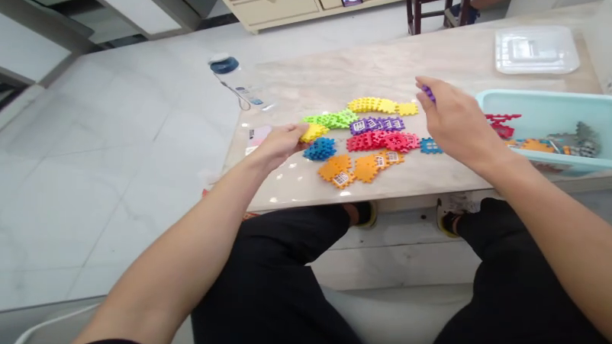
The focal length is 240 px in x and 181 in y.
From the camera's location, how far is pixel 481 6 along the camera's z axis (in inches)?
35.41

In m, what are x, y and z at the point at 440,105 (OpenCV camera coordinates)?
(0.154, -0.101, 0.243)

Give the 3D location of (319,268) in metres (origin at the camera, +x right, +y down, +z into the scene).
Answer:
(0.060, 0.430, 0.935)

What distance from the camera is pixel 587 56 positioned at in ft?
1.369

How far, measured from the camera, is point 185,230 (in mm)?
334

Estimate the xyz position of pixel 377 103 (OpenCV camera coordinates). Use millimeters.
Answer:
(182, -236, 579)

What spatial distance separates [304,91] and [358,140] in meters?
0.311

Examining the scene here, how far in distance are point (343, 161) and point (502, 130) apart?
1.224 ft

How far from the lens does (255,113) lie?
789mm

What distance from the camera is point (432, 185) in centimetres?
48.4

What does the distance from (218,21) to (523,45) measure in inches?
106.88

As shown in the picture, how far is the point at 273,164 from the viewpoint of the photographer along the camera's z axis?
0.445 metres

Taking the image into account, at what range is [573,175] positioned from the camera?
13.96 inches

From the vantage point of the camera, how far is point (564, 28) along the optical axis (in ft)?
1.459

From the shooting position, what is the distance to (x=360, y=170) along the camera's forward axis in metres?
0.537

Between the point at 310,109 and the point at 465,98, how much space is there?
496mm
